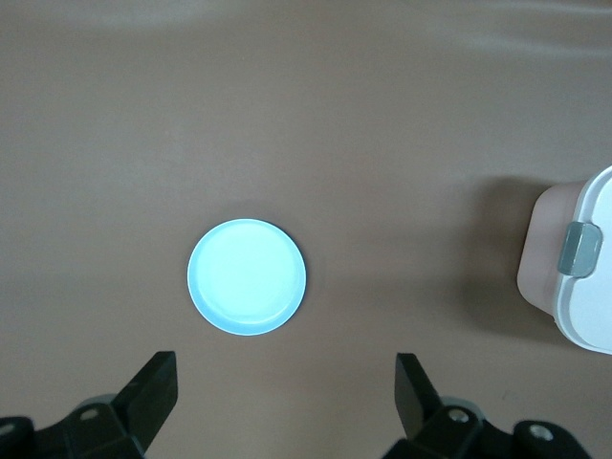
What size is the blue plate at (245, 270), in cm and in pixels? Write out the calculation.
True size ≈ 18.7 cm
Opposite edges: (187, 277), (305, 277)
Apparent size = 305 - 187 = 118 px
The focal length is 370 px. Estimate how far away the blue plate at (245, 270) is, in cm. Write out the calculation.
Depth = focal length · true size / apparent size = 370 · 18.7 / 118 = 58.6 cm
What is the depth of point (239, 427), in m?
0.62
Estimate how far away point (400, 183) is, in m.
0.59
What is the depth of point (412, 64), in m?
0.57
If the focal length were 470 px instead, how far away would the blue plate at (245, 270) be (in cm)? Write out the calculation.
Depth = focal length · true size / apparent size = 470 · 18.7 / 118 = 74.5 cm
